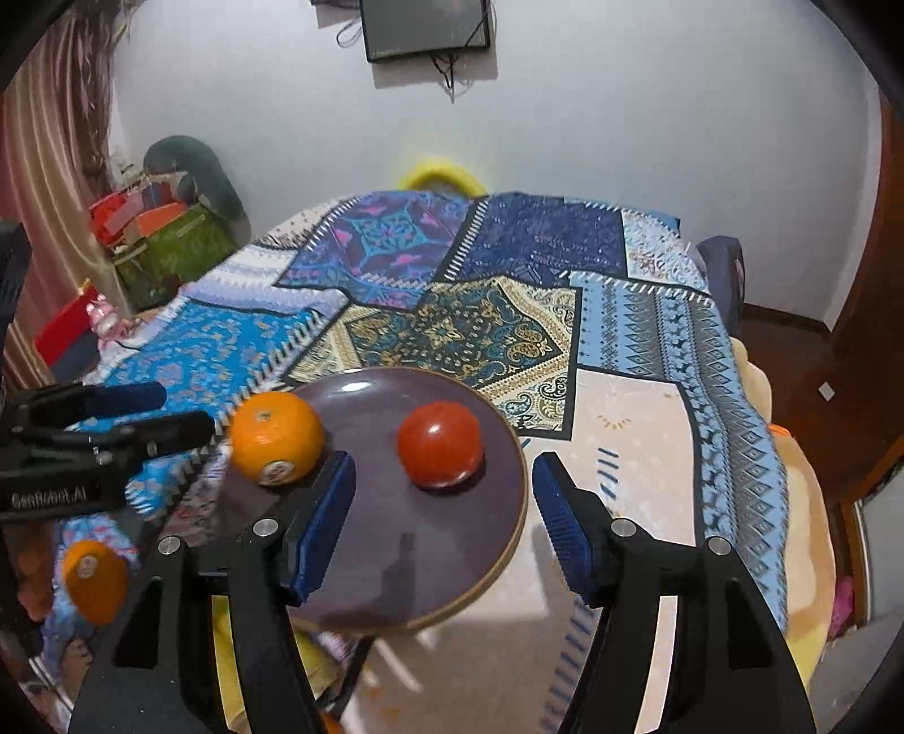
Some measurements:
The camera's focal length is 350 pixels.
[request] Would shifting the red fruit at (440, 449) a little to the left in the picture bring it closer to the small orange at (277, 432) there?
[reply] Yes
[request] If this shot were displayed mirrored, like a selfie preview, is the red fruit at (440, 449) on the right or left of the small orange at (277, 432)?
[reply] Left
